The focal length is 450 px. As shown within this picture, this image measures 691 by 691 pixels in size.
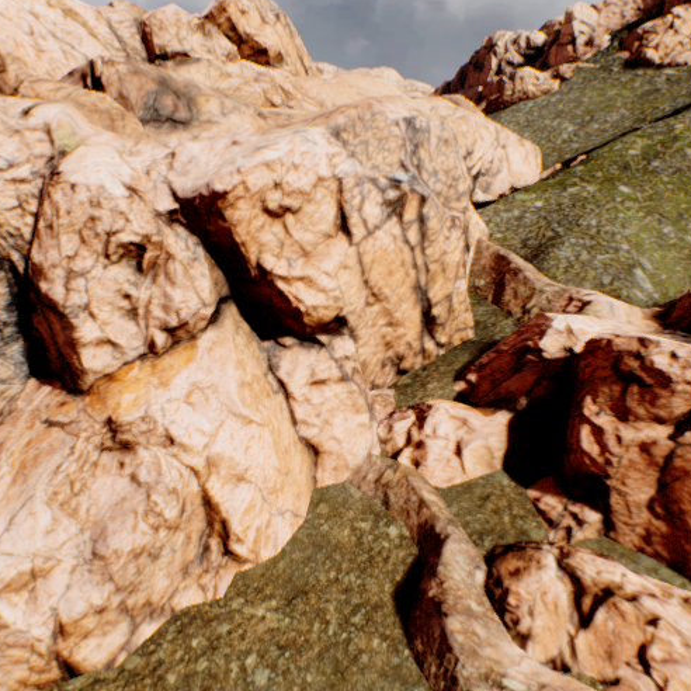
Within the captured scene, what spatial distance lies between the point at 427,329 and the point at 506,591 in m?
16.1

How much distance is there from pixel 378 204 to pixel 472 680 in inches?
794

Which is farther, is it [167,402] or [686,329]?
[686,329]

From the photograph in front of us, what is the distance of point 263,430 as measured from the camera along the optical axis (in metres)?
20.4

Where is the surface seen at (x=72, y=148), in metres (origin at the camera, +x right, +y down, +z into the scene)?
(-14.46, -10.42, 22.66)

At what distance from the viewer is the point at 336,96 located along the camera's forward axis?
129 feet

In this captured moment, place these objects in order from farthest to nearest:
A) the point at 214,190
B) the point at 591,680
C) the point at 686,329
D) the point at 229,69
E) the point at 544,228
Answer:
the point at 544,228 → the point at 229,69 → the point at 686,329 → the point at 214,190 → the point at 591,680

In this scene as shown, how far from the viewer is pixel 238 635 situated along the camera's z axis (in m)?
15.7

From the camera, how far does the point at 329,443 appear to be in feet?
74.5

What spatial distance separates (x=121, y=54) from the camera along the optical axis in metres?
36.0

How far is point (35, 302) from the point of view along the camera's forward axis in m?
21.2

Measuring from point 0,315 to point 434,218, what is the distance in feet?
79.2

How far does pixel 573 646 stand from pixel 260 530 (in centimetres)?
1168

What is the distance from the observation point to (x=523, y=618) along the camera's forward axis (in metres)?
15.7

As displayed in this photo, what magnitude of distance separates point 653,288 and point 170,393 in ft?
110

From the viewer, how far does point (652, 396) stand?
2013 centimetres

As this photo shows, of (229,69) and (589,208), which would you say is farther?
(589,208)

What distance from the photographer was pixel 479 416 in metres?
24.5

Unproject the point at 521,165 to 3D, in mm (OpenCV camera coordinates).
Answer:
(18250, -18949, 49592)

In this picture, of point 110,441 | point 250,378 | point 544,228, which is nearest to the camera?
point 110,441

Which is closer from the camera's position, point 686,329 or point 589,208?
point 686,329

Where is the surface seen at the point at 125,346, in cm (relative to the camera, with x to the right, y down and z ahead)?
(-1040, 3, 2030)

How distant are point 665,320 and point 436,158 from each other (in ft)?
58.4
